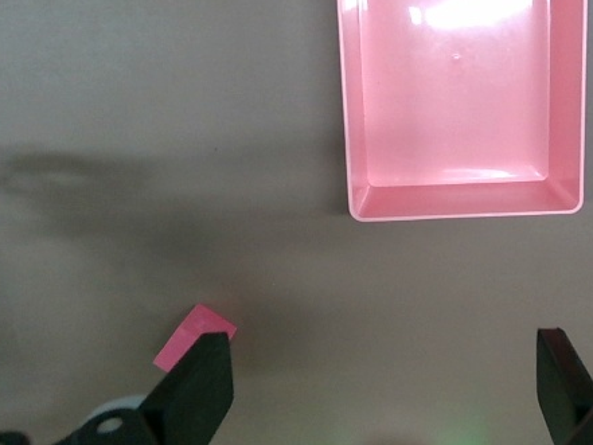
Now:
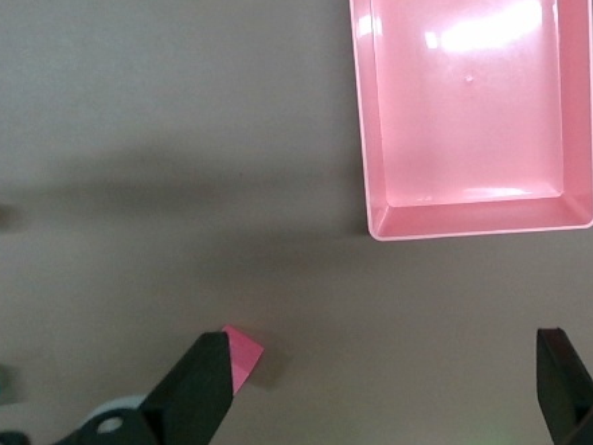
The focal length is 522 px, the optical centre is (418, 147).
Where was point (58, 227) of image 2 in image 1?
[19, 199]
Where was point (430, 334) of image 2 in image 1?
[409, 315]
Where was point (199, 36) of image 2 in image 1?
[173, 2]
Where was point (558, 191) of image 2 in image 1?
[543, 175]
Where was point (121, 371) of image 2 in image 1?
[87, 349]
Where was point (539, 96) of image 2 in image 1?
[528, 77]
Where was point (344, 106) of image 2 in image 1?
[326, 81]
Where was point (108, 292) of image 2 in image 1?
[73, 268]
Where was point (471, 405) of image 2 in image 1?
[447, 386]
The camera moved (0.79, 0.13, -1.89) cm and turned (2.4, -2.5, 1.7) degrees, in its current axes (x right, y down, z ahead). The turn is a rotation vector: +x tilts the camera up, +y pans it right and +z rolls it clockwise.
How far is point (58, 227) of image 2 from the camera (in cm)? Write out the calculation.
Same point in image 1: (19, 199)
Lens distortion: too large to triangulate
Depth by eye ≈ 66.4 cm
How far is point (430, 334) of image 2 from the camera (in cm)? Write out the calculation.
Same point in image 1: (409, 315)
Lens distortion: small
Without the rotation = (409, 315) rotated by (-2.4, 2.5, -1.7) degrees = (437, 339)
Disparity in x = 437 - 430 = 7 px, too small to triangulate
Depth by eye ≈ 66.9 cm
